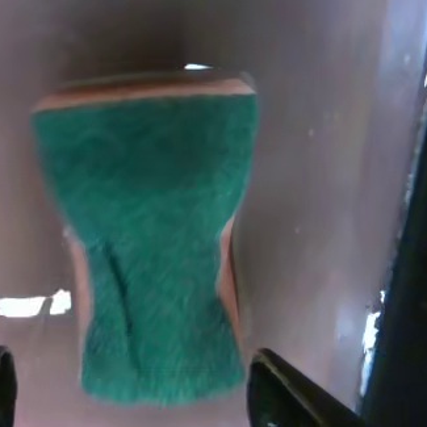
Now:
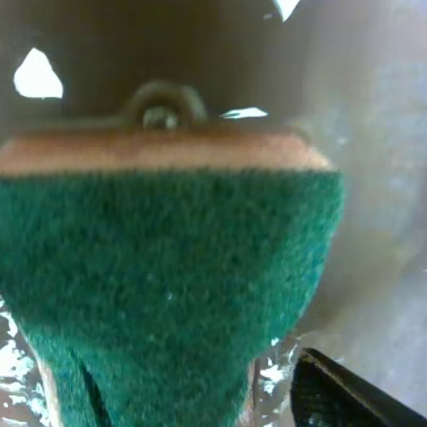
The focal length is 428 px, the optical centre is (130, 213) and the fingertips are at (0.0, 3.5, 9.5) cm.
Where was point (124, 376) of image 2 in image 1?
[133, 240]
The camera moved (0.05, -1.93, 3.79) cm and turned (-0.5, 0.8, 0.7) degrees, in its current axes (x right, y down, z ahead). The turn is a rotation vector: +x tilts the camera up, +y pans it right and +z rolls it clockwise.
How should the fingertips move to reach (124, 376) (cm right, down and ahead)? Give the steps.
Match in image 1: (133, 240)
Lens distortion: small
With the camera's turn undone = (133, 240) rotated by (0.5, -0.8, -0.7) degrees = (127, 236)
Shift in y = 236 - 376 = -140 px
Pixels from centre = 236 - 213 = 23 px
Depth = (focal length · move down - pixels from centre · move ahead) / shift = (428 · (-1.93) - 23 · 3.79) / (-140) = (-826.04 - 87.17) / (-140) = -913.21 / (-140) = 6.5 cm
Right of the camera = (x - centre x) · depth / focal length = (124 - 130) · 6.5 / 428 = -0.1 cm
Down from the camera = (y - centre y) · depth / focal length = (376 - 213) · 6.5 / 428 = 2.5 cm
Offset = (right, down, depth) - fingertips = (-0.1, 2.5, 6.5) - (0.0, 3.5, 9.5) = (-0.1, -1.0, -3.0) cm
Between the fingers? no
